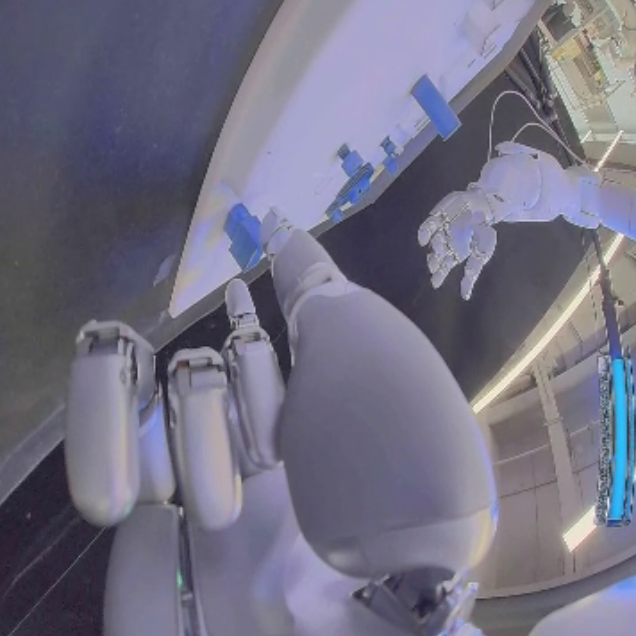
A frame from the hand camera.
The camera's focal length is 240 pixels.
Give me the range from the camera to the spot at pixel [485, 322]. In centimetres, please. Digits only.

105.7

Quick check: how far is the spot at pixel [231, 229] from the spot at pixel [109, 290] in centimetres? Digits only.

6.9

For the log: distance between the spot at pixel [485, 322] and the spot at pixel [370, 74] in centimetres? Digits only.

128.1

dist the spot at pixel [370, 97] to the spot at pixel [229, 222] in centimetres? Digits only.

9.3

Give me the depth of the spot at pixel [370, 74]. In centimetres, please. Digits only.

8.4

